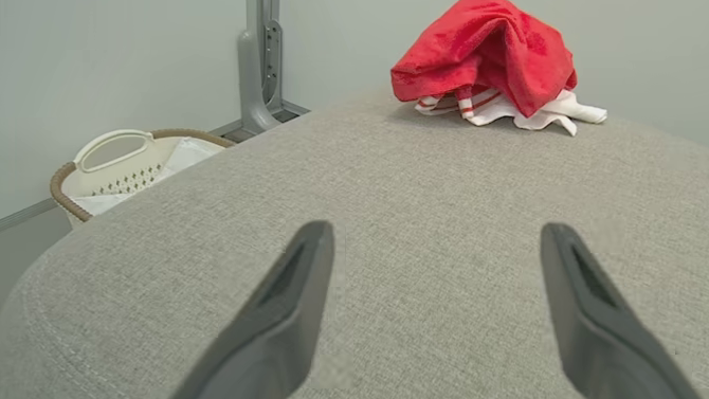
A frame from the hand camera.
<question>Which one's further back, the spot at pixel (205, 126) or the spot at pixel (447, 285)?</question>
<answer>the spot at pixel (205, 126)</answer>
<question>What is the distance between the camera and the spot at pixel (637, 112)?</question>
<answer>around 73.9 centimetres</answer>
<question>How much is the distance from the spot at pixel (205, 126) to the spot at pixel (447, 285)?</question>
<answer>around 76.6 centimetres</answer>
